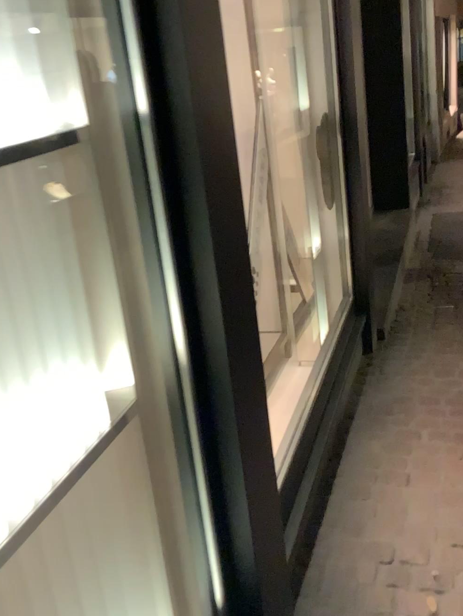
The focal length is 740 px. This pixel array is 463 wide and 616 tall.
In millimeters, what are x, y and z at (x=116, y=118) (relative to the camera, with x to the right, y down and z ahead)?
(-216, -357, 1384)

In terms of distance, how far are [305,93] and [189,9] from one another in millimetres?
2123

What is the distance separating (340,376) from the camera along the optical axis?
302 cm

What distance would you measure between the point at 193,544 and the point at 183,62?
100 centimetres

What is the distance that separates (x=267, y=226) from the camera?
11.8ft

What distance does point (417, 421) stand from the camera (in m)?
2.94

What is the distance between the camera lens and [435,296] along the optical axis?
452 cm

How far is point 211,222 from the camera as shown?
55.3 inches

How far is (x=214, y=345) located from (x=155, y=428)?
230 mm

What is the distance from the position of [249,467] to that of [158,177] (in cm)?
72

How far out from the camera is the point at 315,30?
3196mm

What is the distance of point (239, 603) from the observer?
65.5 inches

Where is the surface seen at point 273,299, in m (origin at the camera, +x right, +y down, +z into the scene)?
(0.21, -0.04, 3.64)

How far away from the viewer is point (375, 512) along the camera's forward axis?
237 centimetres

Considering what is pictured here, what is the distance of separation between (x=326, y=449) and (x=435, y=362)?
3.52 feet

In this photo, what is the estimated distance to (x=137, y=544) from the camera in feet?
7.35

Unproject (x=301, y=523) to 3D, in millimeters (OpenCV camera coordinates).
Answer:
(221, 674, 2346)
